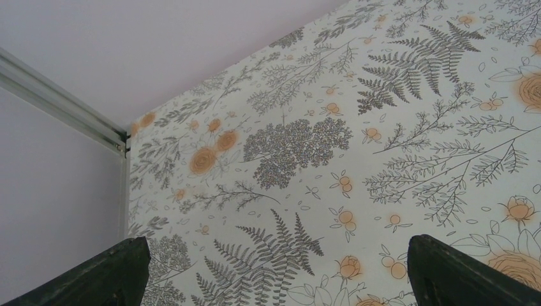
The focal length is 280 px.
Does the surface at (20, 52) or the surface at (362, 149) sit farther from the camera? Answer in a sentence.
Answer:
The more distant is the surface at (20, 52).
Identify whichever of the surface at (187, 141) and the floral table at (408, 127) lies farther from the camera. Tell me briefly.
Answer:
Farther: the surface at (187, 141)
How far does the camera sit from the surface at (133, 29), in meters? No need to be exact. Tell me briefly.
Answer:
Estimated at 0.37 m.
